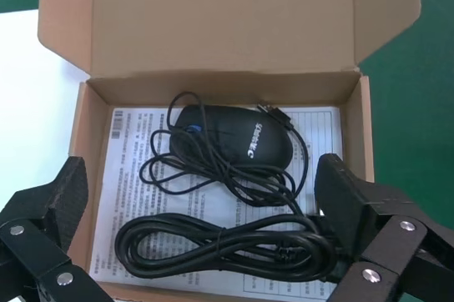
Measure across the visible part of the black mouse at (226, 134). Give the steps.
Real size ≈ 9.3 cm
Endpoints: (178, 128), (291, 143)
Apparent size = √((291 − 178)² + (143 − 128)²) = 114 px
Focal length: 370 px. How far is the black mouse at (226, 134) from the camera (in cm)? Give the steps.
Depth = focal length × real size / apparent size = 370 × 9.3 / 114 = 30.2 cm
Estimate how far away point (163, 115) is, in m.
0.345
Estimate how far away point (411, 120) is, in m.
0.874
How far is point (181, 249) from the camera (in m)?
0.300
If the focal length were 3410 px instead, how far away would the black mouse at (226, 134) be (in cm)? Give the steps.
Depth = focal length × real size / apparent size = 3410 × 9.3 / 114 = 278.2 cm
